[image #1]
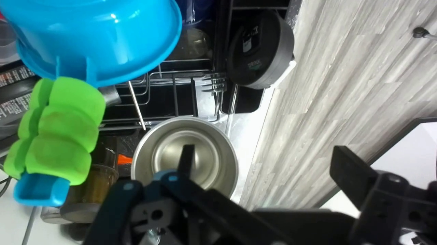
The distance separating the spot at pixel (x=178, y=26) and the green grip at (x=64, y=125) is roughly 4.2 inches.
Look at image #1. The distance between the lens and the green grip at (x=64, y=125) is 5.0 inches.
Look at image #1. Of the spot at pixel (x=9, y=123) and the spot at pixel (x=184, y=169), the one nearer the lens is the spot at pixel (x=184, y=169).
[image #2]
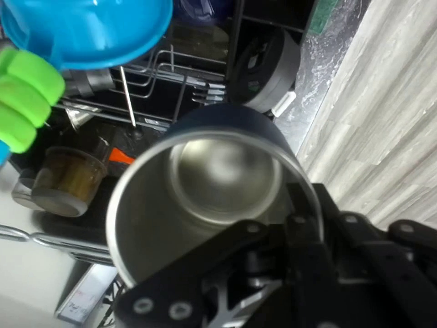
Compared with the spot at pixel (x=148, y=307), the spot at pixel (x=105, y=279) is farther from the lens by 47.9 inches.
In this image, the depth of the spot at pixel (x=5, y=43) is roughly 13.8 inches.
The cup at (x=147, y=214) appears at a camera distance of 7.5 inches.
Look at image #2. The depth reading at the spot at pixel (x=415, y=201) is 97.5 inches.
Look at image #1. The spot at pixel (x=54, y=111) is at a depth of 5.1 inches.
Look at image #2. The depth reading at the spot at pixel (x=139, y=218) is 7.1 inches.
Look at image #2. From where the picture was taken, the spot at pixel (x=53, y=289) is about 41.9 inches away.
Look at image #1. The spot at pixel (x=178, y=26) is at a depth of 7.4 inches.
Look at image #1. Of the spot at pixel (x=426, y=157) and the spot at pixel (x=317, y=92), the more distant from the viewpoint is the spot at pixel (x=426, y=157).
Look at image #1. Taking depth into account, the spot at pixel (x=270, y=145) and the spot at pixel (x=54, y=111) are 107.3 inches apart.
